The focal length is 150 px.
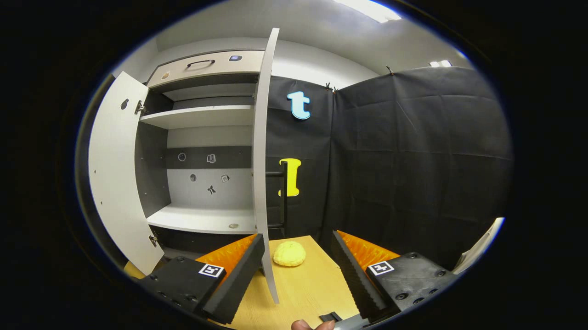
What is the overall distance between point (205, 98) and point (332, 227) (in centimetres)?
139.7

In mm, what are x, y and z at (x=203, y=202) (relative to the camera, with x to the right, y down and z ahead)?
(-472, 199, 641)

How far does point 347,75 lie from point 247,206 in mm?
1942

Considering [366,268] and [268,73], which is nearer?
[366,268]

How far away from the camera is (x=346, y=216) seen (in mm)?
1029

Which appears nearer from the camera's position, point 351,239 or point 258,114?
point 351,239

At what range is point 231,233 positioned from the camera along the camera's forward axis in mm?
439

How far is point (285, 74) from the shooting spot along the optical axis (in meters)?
1.054

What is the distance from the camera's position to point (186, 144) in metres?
0.583

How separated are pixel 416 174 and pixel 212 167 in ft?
3.397

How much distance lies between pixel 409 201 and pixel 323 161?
0.763m

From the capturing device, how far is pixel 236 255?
3.60 inches

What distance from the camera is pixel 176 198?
0.580m

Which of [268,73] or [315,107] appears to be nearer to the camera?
[268,73]

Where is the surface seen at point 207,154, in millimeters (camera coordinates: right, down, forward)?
(-431, -81, 636)

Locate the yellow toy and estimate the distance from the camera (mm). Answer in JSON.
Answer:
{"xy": [289, 253], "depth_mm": 611}

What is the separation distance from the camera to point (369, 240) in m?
0.786

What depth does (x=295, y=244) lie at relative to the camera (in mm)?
694
